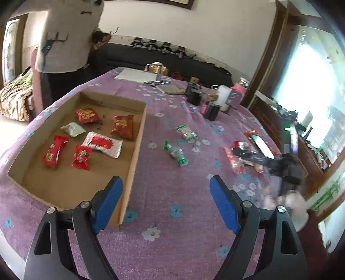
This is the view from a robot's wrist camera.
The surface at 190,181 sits 24cm from the camera.
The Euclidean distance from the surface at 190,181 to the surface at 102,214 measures 20cm.
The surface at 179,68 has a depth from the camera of 136cm.
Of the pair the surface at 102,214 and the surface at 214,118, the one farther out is the surface at 214,118.
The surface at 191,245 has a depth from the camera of 15cm.
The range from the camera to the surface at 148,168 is 23cm.
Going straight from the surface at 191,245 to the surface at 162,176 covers 13cm.
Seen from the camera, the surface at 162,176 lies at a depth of 23cm.
